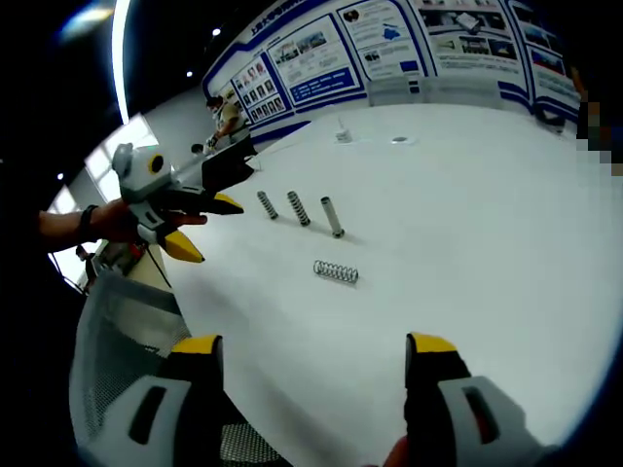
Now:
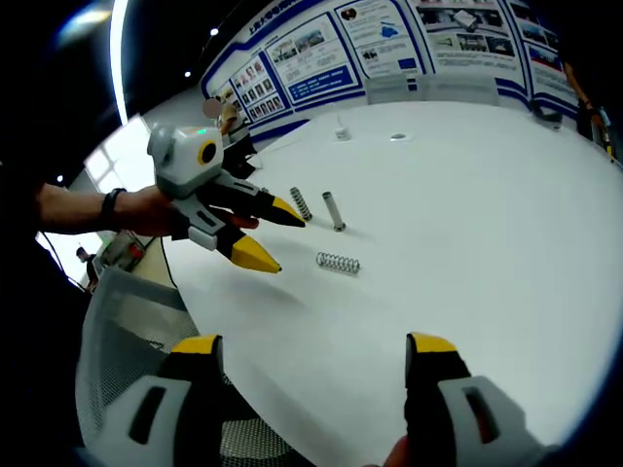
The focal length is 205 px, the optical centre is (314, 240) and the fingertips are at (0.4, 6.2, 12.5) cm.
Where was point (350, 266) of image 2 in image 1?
[349, 275]
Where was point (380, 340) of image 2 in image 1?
[378, 344]
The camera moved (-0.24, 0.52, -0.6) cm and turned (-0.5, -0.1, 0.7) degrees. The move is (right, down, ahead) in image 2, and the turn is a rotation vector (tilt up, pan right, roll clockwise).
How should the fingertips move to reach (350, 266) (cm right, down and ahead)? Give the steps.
Same point in image 1: (349, 275)
Lens distortion: small
Without the rotation = (349, 275) rotated by (0.5, 0.1, -0.7) degrees = (350, 273)
Parallax in y = 273 - 266 = 7 px, too small to triangulate
Estimated depth: about 21.7 cm
Right of the camera = (x - centre x) * depth / focal length = (350 - 314) * 21.7 / 205 = 3.8 cm
Down from the camera = (y - centre y) * depth / focal length = (266 - 240) * 21.7 / 205 = 2.8 cm
Offset = (right, down, depth) - fingertips = (3.8, 2.8, 21.7) - (0.4, 6.2, 12.5) = (3.4, -3.4, 9.2) cm
Between the fingers? no
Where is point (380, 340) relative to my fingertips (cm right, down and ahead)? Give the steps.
Same point in image 1: (378, 344)
Lens distortion: too large to triangulate
Estimated depth: about 15.7 cm
Right of the camera: about 5.7 cm
Down from the camera: about 8.6 cm
Offset = (right, down, depth) - fingertips = (5.7, 8.6, 15.7) - (0.4, 6.2, 12.5) = (5.3, 2.4, 3.2) cm
Between the fingers? no
